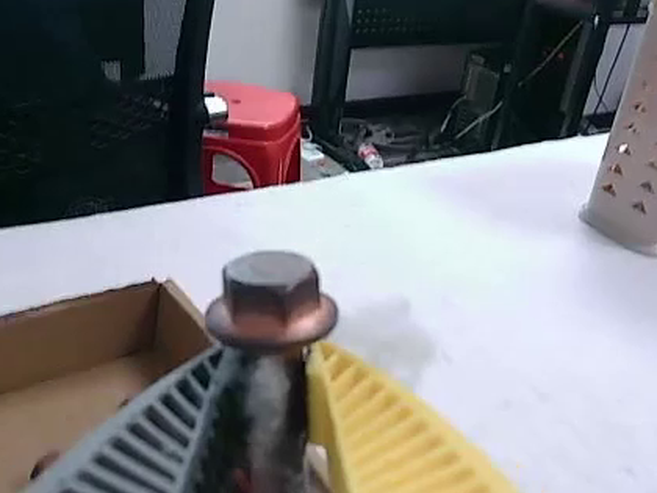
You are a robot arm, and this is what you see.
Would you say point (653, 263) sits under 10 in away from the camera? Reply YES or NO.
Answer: NO
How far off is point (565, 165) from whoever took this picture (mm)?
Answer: It's roughly 628 mm from the lens.
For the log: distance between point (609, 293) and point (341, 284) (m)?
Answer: About 0.168 m.
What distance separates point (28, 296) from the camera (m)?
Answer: About 0.391 m from the camera.
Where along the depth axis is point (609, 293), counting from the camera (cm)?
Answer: Close to 45.3 cm.
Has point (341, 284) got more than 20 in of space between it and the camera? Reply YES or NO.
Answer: NO
